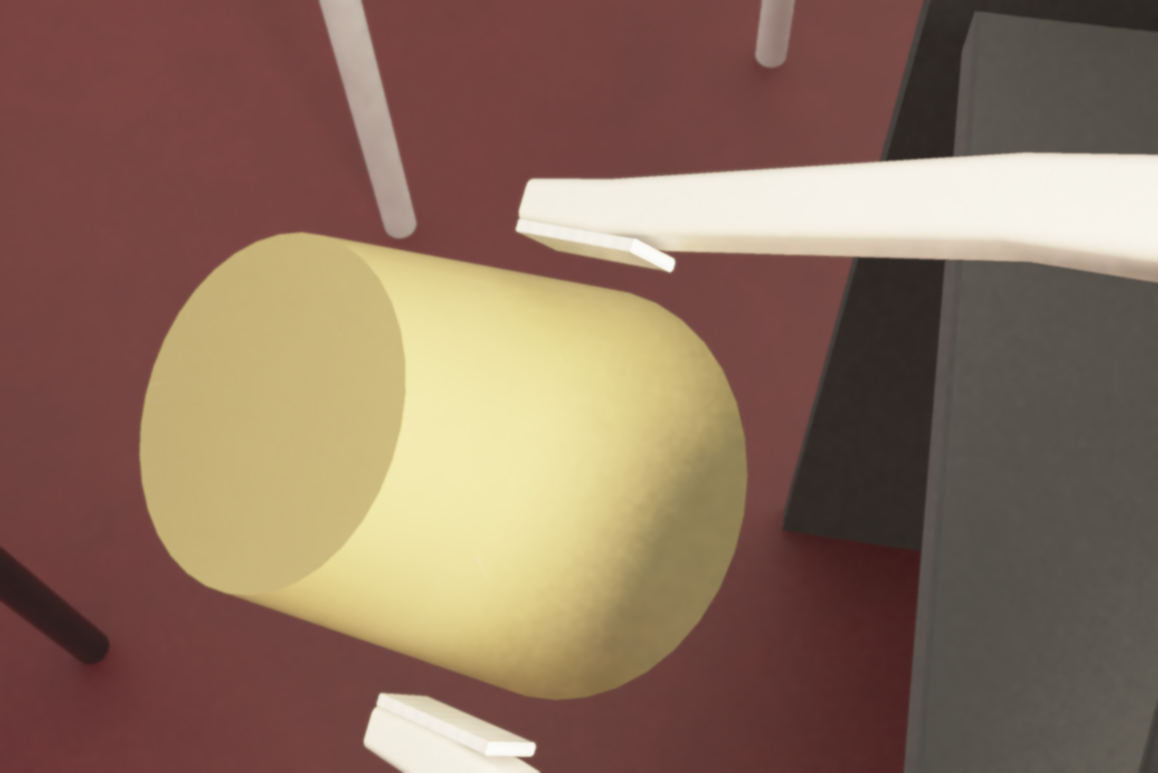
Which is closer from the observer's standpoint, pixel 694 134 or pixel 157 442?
pixel 157 442

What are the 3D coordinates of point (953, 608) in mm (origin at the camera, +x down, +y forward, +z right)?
(68, 476, 115)

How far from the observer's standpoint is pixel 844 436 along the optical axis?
1061 mm

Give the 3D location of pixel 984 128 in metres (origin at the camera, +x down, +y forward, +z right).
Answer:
(-0.091, 0.546, 0.142)

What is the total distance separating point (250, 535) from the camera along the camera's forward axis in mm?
223

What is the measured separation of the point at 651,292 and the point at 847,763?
42.7 cm

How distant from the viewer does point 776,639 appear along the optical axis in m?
1.219

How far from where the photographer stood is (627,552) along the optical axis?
248 millimetres

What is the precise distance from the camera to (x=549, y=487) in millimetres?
233

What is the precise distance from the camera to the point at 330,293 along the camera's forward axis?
224 millimetres

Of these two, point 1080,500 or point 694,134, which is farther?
point 694,134

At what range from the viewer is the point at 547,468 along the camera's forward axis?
0.760ft

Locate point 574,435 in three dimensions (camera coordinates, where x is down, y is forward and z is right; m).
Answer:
(0.007, 0.236, -0.001)

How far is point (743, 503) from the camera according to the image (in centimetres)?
26.6

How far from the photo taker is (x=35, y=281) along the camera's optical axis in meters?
1.369

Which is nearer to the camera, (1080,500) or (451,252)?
(1080,500)

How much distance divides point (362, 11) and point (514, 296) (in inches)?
35.73

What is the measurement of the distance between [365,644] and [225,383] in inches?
40.23

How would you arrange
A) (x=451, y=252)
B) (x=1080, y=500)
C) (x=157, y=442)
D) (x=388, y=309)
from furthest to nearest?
1. (x=451, y=252)
2. (x=1080, y=500)
3. (x=157, y=442)
4. (x=388, y=309)

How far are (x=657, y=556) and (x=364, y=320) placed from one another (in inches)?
2.59

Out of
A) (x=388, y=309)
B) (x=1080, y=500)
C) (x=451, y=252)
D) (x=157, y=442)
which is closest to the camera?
(x=388, y=309)

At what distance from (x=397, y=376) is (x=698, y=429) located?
2.57 inches

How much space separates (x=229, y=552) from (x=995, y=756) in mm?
302
